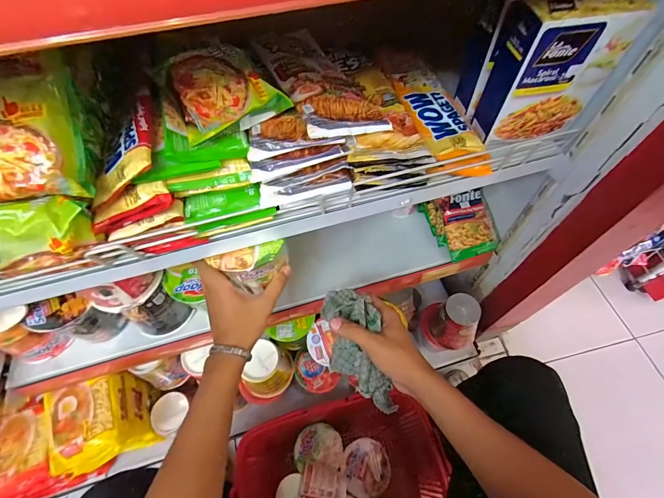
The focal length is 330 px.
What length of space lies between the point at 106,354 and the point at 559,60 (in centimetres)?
73.3

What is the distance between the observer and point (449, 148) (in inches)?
15.11

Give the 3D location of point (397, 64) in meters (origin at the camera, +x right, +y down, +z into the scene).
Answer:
(0.096, -0.270, 0.465)

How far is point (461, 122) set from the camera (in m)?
0.41

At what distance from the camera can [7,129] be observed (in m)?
0.28

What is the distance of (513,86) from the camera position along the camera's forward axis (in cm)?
33.9

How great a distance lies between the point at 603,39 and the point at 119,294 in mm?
641

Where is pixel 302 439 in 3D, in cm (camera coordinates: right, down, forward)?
(-6.5, 43.4, 76.0)

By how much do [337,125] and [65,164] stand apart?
248 mm

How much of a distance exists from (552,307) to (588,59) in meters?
1.01

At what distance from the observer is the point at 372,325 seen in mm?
433

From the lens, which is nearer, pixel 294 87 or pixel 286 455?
pixel 294 87

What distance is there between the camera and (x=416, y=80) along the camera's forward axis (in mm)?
459

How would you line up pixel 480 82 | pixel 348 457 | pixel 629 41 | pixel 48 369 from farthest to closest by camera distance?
pixel 348 457 → pixel 48 369 → pixel 480 82 → pixel 629 41

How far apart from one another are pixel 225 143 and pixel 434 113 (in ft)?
0.87

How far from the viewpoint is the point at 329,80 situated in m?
0.39

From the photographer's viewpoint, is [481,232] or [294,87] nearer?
[294,87]

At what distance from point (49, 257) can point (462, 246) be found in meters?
0.59

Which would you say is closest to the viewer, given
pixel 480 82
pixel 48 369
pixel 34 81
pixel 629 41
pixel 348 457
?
pixel 34 81

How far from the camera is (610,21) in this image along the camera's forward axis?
0.946 feet

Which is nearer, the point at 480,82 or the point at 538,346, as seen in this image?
the point at 480,82

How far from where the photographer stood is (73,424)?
55.7 cm

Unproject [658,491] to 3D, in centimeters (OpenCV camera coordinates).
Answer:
(103.4, 76.5, 100.9)
